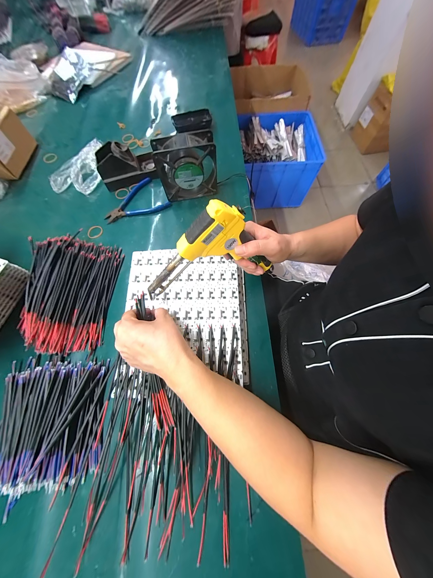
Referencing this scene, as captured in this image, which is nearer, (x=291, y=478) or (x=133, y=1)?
(x=291, y=478)

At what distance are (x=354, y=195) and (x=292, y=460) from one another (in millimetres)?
2049

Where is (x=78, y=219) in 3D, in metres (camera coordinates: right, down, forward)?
(-0.331, -0.165, 0.436)

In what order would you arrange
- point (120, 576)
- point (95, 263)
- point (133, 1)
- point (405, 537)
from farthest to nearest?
point (133, 1) > point (95, 263) > point (120, 576) > point (405, 537)

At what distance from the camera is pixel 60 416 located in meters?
0.262

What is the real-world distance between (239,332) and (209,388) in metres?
0.110

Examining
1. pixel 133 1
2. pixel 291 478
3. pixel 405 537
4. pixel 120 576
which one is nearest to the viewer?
pixel 405 537

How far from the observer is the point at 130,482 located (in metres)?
0.261

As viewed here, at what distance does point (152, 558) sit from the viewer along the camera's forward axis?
0.755 feet

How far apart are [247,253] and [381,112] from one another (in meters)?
2.219

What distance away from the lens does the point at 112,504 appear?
0.247m

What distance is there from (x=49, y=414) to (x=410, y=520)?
393 millimetres

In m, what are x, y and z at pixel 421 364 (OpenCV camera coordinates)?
(0.153, 0.056, 0.136)

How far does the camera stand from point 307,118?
133.5 cm

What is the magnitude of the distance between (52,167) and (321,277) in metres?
0.861

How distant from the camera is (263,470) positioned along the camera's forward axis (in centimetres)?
18.5

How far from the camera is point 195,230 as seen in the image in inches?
8.73

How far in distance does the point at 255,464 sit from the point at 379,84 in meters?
2.589

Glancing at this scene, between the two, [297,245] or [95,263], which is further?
[95,263]

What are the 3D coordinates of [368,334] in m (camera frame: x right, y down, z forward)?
(0.147, 0.043, 0.176)

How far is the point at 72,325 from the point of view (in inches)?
12.91

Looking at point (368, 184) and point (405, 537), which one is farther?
point (368, 184)

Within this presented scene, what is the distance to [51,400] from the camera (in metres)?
0.269
